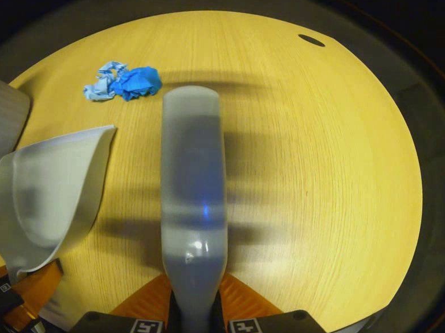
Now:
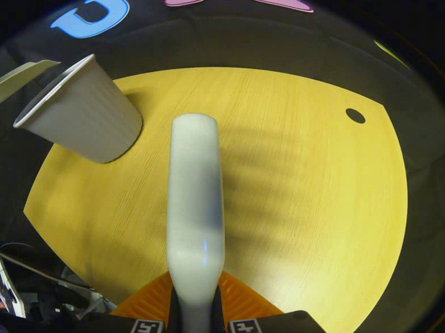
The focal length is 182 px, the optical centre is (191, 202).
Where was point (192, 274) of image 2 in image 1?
moved
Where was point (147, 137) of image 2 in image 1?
hidden
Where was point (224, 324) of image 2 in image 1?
on the gripper
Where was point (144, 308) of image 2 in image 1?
on the gripper
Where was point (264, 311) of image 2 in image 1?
on the gripper
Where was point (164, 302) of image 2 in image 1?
on the gripper
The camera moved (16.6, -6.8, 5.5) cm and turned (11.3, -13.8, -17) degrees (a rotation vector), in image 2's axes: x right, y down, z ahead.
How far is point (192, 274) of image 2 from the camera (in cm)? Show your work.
Match in image 1: it moved, so can't triangulate
Depth by eye: about 9.0 cm
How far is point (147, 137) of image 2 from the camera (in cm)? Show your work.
Match in image 1: hidden, so can't triangulate
Depth by eye: about 31.8 cm
